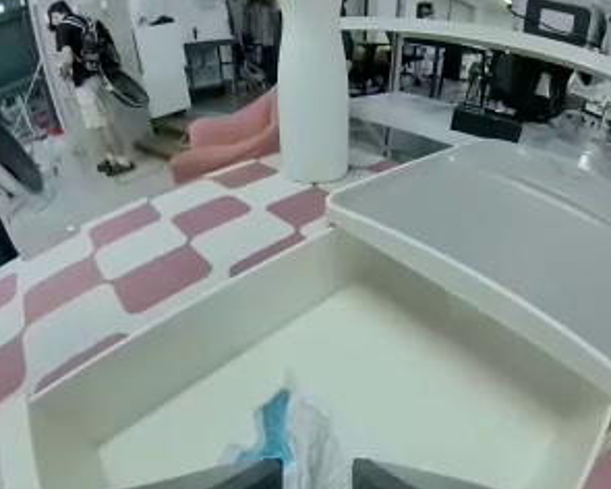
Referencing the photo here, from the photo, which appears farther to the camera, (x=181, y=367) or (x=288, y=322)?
(x=288, y=322)

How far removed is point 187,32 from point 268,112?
11.223 ft

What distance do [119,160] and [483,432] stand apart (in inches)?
145.46

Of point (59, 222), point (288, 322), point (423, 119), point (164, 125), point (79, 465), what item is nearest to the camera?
point (79, 465)

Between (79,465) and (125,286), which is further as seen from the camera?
(125,286)

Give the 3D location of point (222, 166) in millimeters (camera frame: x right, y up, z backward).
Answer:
(-312, 299, -1181)

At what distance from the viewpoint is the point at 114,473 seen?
4.92 inches

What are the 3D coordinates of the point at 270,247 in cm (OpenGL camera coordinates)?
(-3.4, -0.3, -30.6)

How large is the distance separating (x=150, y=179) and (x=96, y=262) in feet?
9.63

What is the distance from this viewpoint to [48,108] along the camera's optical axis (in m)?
2.98

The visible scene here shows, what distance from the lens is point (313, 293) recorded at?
8.04 inches

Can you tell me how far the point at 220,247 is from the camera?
310 millimetres

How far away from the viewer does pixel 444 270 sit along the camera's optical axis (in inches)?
5.33

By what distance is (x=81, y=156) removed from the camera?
3222mm

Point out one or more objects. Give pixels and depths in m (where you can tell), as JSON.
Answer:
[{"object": "bare box floor", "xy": [479, 400], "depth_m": 0.141}, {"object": "lid", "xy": [522, 247]}]

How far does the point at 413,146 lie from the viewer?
202.2cm

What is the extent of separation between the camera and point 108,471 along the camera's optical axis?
0.412 feet

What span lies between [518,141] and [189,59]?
4.31m
